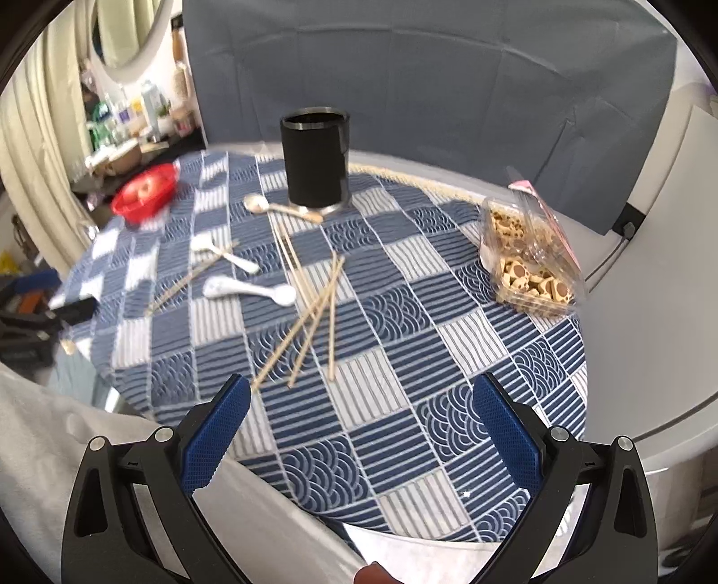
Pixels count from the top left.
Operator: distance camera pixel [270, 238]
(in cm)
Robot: Its depth is about 41.0 cm.
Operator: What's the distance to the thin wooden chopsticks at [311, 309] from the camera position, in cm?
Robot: Around 33.5 cm.
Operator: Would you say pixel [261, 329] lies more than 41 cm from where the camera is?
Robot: No
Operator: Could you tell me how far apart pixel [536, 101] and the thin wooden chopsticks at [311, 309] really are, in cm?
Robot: Just about 54.6 cm.
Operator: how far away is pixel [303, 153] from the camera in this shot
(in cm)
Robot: The depth is 35.2 cm.
